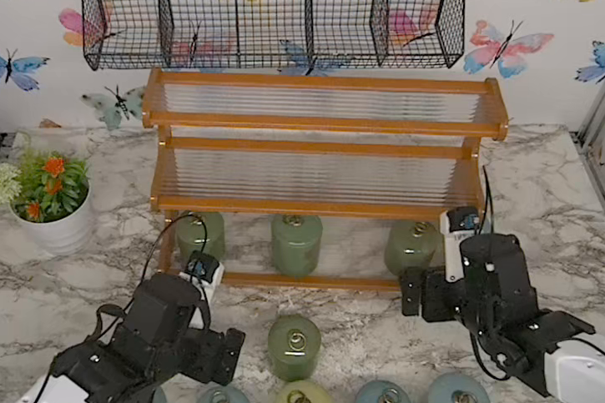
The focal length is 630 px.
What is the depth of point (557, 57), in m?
1.128
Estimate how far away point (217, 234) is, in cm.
98.9
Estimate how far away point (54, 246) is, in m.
1.043
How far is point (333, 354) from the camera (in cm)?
95.0
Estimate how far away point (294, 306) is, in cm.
100.1
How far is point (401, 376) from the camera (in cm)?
93.2
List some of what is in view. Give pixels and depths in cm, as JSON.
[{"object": "green canister", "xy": [293, 341], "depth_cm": 86.4}, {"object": "green canister", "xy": [298, 237], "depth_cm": 97.0}, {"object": "white potted flower plant", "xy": [47, 196], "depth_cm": 96.6}]
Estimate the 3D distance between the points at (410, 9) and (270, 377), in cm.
61.6
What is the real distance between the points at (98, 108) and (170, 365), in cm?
68.2
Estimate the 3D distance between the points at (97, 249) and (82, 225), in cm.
9.1
